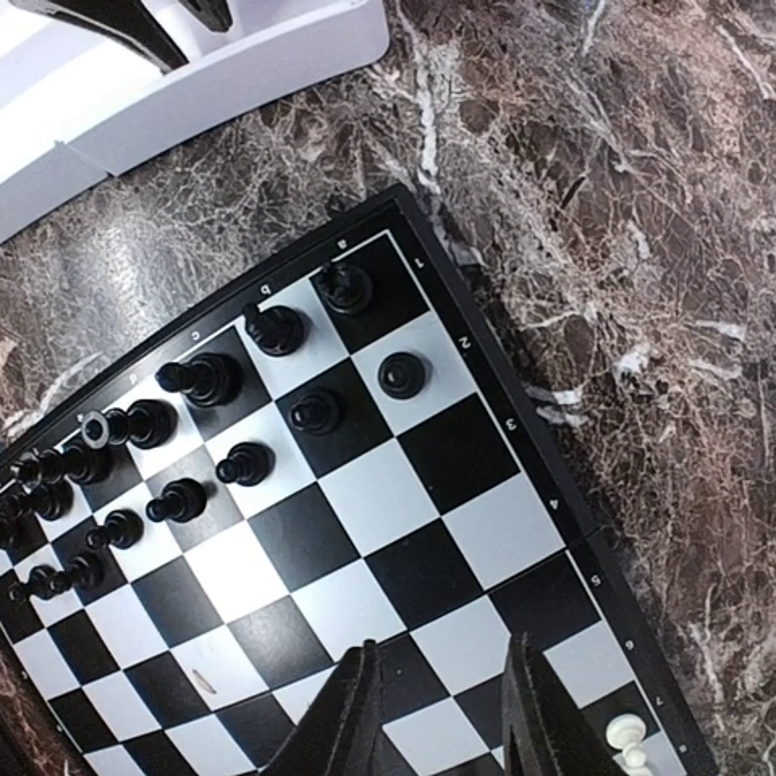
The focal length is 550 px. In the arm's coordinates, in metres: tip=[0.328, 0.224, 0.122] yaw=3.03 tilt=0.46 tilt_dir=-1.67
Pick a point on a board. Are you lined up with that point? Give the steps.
Board: pixel (429, 529)
Going straight down, the gripper lands at: (446, 542)
Error right in the picture ≈ -0.007 m
Error up in the picture ≈ 0.004 m
Picture right, in the arm's axes = (cos(yaw), sin(yaw)) = (cos(3.03), sin(3.03)) = (-0.994, 0.111)
Picture up, in the arm's axes = (-sin(yaw), cos(yaw)) = (-0.111, -0.994)
Move = error right × picture right + error up × picture up = -0.007 × (-0.994, 0.111) + 0.004 × (-0.111, -0.994) = (0.007, -0.005) m
Goal = tip + move = (0.328, 0.224) + (0.007, -0.005) = (0.335, 0.219) m
Distance to move = √(0.007² + (-0.005)²) = 0.009 m
Lined up (within 0.02 m)? 0.009 < 0.02, so yes
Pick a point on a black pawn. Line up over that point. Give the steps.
Black pawn: pixel (246, 468)
Going straight down, the gripper lands at: (446, 542)
Error right in the picture ≈ -0.066 m
Error up in the picture ≈ 0.027 m
Picture right, in the arm's axes = (cos(yaw), sin(yaw)) = (cos(3.03), sin(3.03)) = (-0.994, 0.111)
Picture up, in the arm's axes = (-sin(yaw), cos(yaw)) = (-0.111, -0.994)
Move = error right × picture right + error up × picture up = -0.066 × (-0.994, 0.111) + 0.027 × (-0.111, -0.994) = (0.063, -0.034) m
Goal = tip + move = (0.328, 0.224) + (0.063, -0.034) = (0.391, 0.190) m
Distance to move = √(0.063² + (-0.034)²) = 0.072 m
Lined up before the move (within 0.02 m)? 0.072 ≥ 0.02, so no
